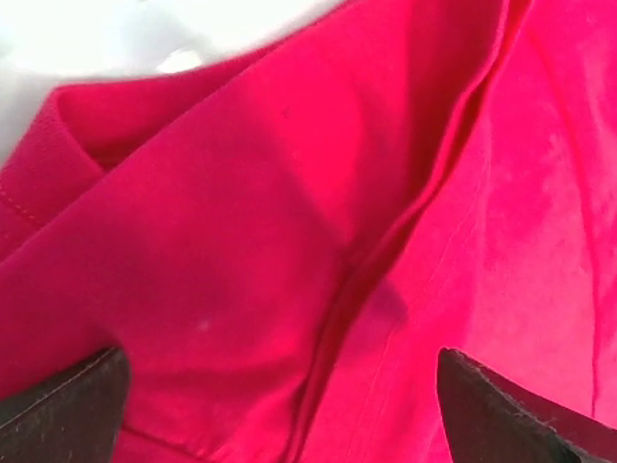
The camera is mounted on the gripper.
- How far off is point x=236, y=17 from point x=156, y=179, in centimetres?
= 4.4
- In this image, is point x=455, y=214 over 27 cm away from the camera? Return a boolean.
= False
- For this image, determine the depth of point x=525, y=6. (in centimetres)
= 15.8
- what is distance of point x=87, y=396 to the camera
(in centimetres)
= 11.9
